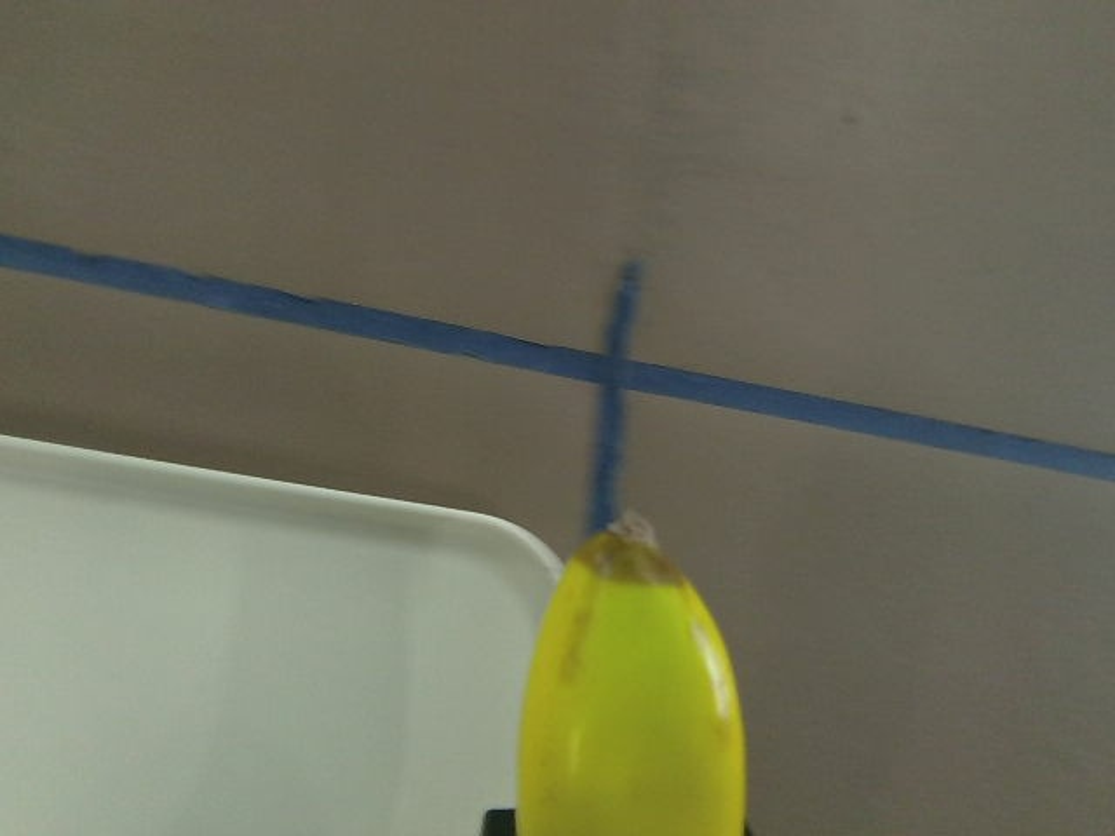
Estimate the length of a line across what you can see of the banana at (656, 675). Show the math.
Physical span ≈ 3.7 cm
Endpoints: (528, 675), (732, 675)
Apparent span = 732 - 528 = 204 px
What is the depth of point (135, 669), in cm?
23.8
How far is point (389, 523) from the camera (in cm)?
24.9
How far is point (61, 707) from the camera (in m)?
0.23
